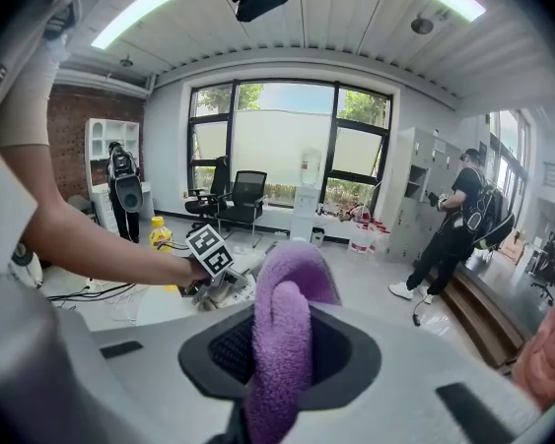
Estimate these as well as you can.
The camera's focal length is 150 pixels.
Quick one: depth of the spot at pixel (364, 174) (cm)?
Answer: 223.0 centimetres.
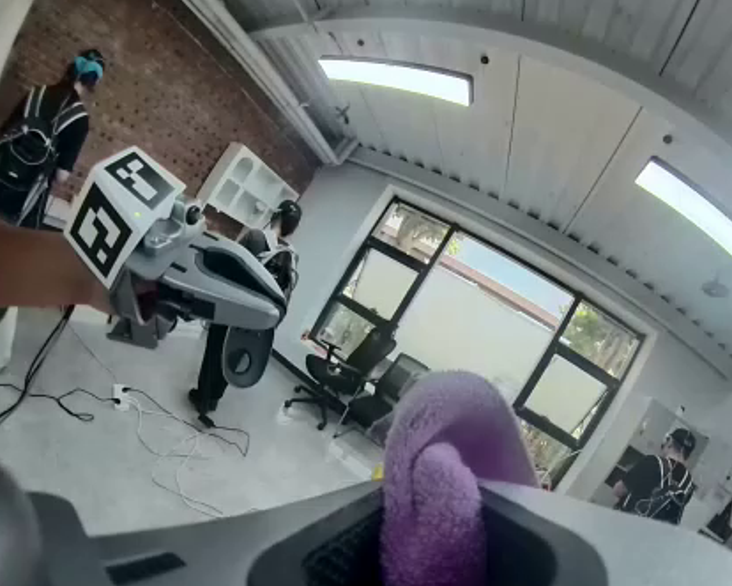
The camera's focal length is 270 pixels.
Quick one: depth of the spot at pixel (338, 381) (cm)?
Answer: 250.7 centimetres.
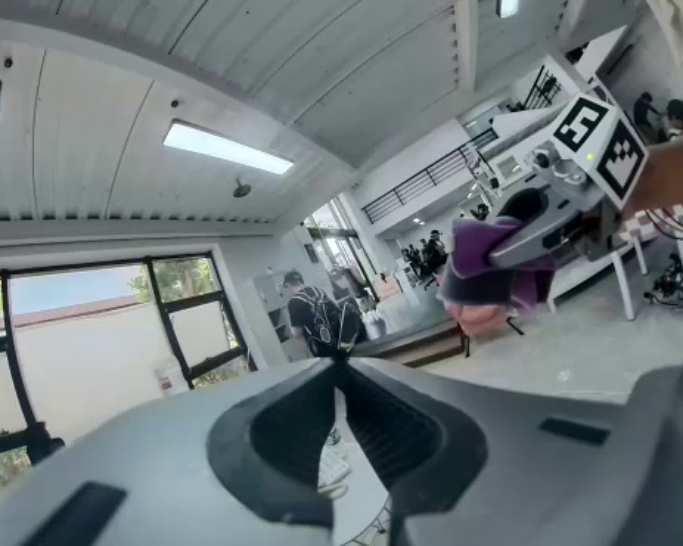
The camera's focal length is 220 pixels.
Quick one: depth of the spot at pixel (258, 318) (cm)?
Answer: 276.8 centimetres.
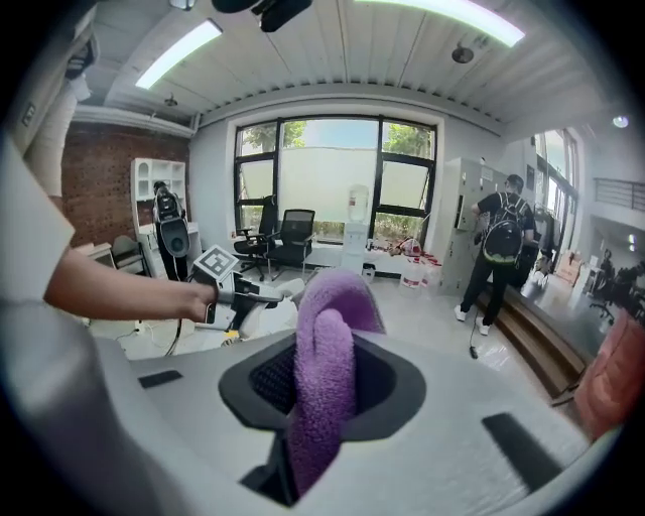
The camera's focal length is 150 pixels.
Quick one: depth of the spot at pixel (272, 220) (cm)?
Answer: 220.6 centimetres.
